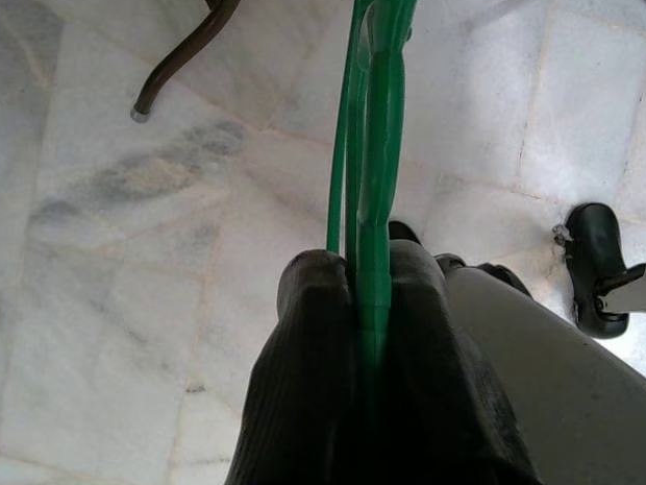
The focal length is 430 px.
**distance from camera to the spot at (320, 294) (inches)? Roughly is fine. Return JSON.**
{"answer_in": 3}

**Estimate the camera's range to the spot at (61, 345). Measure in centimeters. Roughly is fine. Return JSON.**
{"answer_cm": 69}

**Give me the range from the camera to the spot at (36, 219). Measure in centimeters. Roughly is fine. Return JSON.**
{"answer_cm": 67}

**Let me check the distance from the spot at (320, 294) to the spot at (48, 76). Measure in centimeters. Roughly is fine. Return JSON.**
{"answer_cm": 76}

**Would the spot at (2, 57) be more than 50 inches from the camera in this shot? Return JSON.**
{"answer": false}

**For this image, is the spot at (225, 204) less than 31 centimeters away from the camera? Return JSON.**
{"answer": false}

